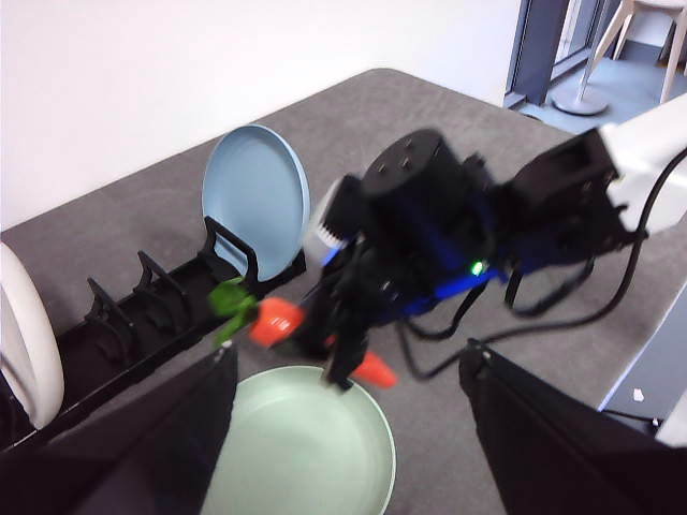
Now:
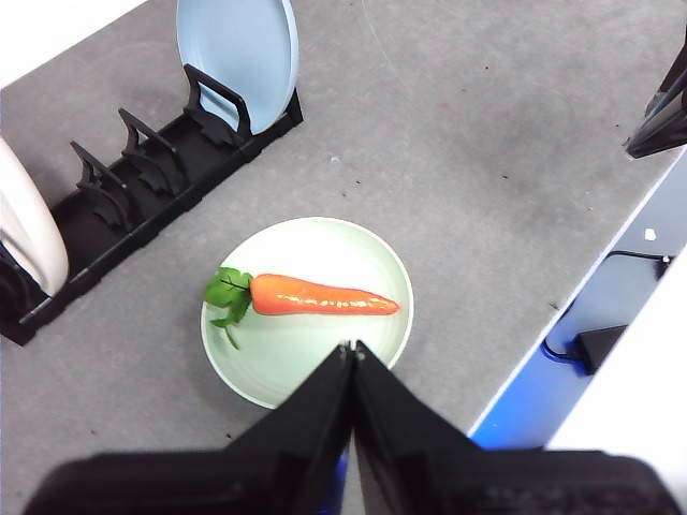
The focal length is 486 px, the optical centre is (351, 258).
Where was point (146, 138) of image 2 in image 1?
[158, 278]
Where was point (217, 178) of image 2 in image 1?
[219, 320]
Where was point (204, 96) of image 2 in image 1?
[218, 243]
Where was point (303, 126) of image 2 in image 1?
[306, 275]
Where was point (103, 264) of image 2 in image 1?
[95, 399]
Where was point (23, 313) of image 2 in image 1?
[5, 444]
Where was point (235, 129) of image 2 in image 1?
[243, 275]
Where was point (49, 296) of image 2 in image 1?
[36, 429]
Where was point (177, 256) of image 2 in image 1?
hidden
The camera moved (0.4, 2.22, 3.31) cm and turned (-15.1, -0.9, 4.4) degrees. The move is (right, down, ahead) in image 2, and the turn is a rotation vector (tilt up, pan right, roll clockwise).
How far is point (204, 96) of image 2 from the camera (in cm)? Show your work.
Same point in image 1: (218, 243)
Lens distortion: small
Without the rotation = (218, 243) rotated by (15.1, 0.9, -4.4) degrees = (215, 122)
Shift in y = 122 - 96 = 26 px
Pixels from centre = 122 - 258 = -136 px
Depth = (focal length * move down - pixels from centre * move ahead) / shift = (486 * 2.22 - (-136) * 3.31) / 26 = (1078.92 - (-450.16)) / 26 = 1529.08 / 26 = 58.8 cm
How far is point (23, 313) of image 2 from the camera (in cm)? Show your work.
Same point in image 1: (5, 444)
Lens distortion: small
Without the rotation = (5, 444) rotated by (15.1, 0.9, -4.4) degrees = (48, 330)
Shift in x = 48 - 23 = 25 px
Pixels from centre = 48 - 351 = -303 px
Depth = (focal length * move right - pixels from centre * move ahead) / shift = (486 * 0.4 - (-303) * 3.31) / 25 = (194.4 - (-1002.93)) / 25 = 1197.33 / 25 = 47.9 cm
